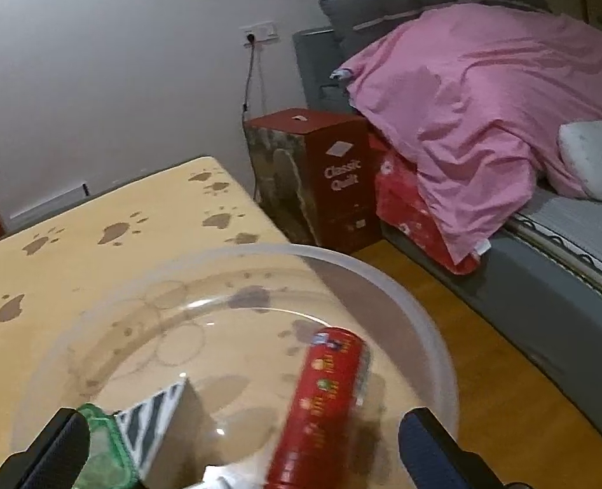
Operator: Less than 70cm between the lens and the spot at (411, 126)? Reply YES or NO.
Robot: NO.
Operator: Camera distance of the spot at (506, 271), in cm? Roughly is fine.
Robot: 97
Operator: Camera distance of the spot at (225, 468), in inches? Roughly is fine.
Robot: 6
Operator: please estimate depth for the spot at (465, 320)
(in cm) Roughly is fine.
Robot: 114
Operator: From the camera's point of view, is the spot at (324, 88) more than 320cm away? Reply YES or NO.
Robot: NO.
